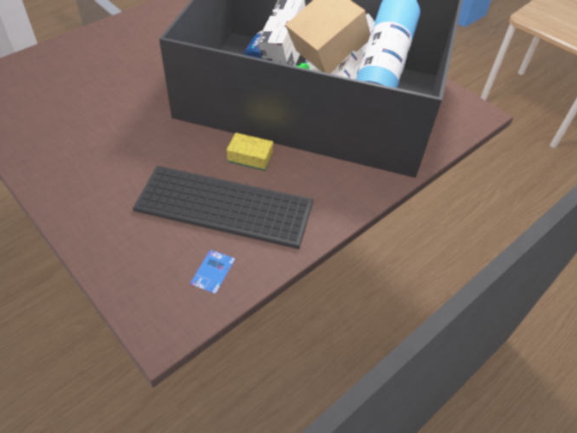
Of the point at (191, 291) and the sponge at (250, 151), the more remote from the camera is the sponge at (250, 151).
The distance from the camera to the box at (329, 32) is 114.9 cm.
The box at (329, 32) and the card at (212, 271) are 56.2 cm apart.
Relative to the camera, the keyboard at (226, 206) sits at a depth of 112.0 cm.
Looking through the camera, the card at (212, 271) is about 103.6 cm away.
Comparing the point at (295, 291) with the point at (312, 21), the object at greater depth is the point at (295, 291).
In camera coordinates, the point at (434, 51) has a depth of 141.0 cm.
